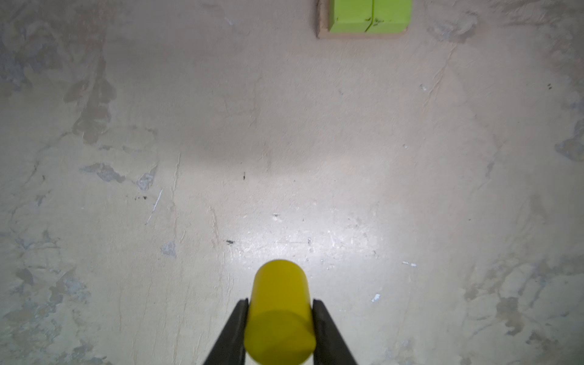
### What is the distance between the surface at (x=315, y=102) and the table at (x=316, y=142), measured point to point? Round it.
4 cm

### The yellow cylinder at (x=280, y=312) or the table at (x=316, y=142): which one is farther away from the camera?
The table

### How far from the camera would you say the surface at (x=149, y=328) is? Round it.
22 cm

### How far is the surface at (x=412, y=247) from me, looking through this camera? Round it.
22 cm

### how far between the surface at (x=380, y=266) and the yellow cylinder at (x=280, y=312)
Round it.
18 cm

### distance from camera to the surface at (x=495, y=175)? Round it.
21 cm

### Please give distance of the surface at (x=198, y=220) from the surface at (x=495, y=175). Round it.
30 cm

